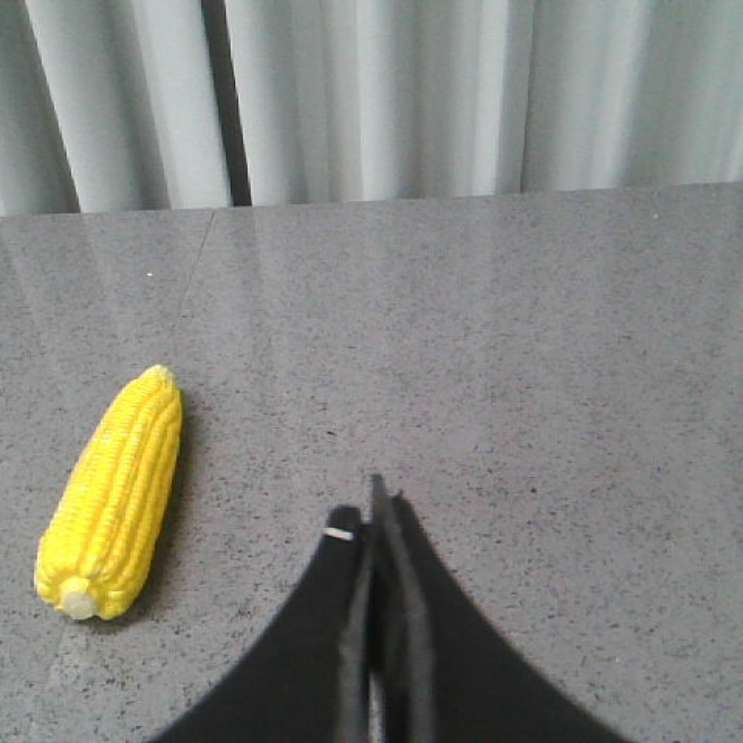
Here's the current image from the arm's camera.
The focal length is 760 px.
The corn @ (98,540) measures 4.9 cm across.
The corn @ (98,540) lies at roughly 34.4 cm from the camera.
